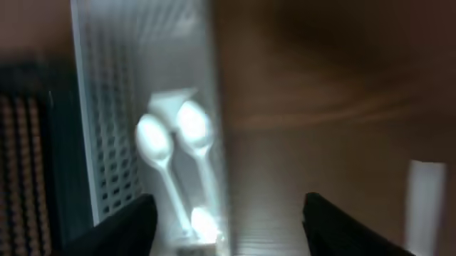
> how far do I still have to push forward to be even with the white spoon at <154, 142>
Approximately 0.192 m
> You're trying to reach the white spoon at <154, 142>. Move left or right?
Left
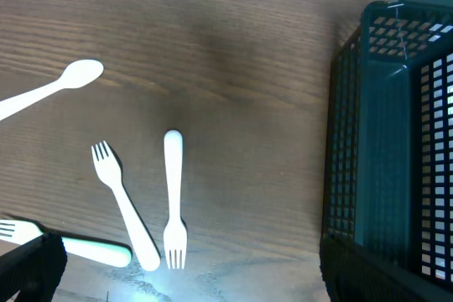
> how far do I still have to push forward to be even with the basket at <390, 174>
Approximately 0.211 m
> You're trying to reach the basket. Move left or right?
Right
